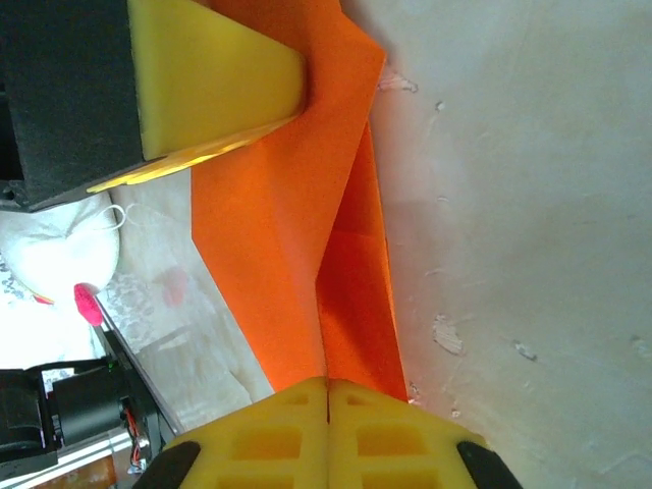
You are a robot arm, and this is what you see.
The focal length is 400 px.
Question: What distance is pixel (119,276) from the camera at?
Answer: 0.381 m

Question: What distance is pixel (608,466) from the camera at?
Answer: 0.061 m

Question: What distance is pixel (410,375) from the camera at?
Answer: 0.093 m

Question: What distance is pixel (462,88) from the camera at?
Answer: 0.071 m

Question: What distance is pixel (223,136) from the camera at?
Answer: 0.089 m

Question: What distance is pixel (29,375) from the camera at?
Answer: 0.367 m

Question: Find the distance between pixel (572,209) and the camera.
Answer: 0.060 m

